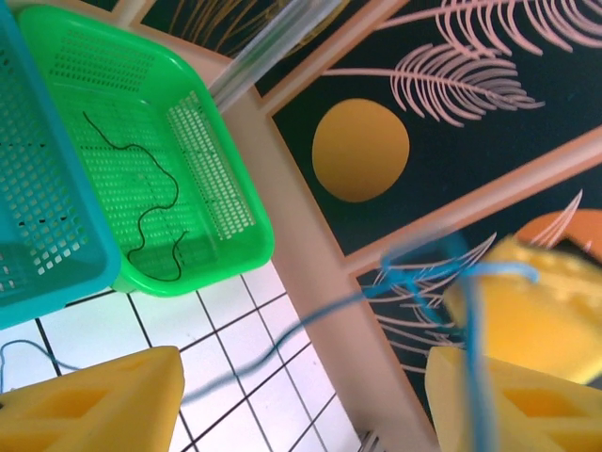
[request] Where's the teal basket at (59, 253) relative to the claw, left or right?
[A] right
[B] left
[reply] B
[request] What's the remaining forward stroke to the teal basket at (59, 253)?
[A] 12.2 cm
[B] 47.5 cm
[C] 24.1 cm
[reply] C
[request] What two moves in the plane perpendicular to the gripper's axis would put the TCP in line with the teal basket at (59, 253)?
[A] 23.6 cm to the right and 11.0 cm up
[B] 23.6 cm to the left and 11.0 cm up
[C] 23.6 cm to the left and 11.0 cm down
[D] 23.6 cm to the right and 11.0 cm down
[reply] C
